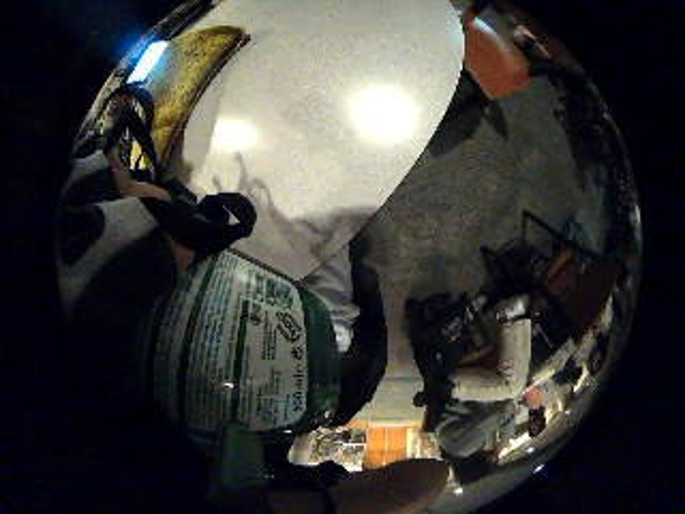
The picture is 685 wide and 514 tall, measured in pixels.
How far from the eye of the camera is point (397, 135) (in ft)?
0.285

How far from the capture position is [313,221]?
0.394 ft

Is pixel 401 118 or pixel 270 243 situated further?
pixel 270 243

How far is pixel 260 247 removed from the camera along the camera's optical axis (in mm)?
137

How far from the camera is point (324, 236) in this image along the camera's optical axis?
0.126 m

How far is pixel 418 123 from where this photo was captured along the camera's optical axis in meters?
0.081

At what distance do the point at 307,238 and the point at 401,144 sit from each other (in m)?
0.097

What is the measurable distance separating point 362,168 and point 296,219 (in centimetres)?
6.2

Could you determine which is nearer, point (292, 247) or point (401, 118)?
point (401, 118)

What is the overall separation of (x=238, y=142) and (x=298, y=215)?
0.262 ft

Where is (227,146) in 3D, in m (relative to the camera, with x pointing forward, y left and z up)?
(0.099, 0.099, 0.084)

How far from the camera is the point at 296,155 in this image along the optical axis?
0.099 m

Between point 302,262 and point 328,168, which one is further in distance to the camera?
point 302,262

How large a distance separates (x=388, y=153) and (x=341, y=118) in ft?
0.125

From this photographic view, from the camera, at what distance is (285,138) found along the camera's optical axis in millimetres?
95

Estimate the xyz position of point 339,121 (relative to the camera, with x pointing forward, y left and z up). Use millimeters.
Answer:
(87, 5, 82)

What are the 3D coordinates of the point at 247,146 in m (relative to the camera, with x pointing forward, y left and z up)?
(0.099, 0.078, 0.078)

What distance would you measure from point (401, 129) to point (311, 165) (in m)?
0.064

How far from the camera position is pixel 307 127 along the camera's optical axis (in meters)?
0.090

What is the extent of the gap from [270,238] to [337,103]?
4.55 inches

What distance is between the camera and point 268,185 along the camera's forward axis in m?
0.111
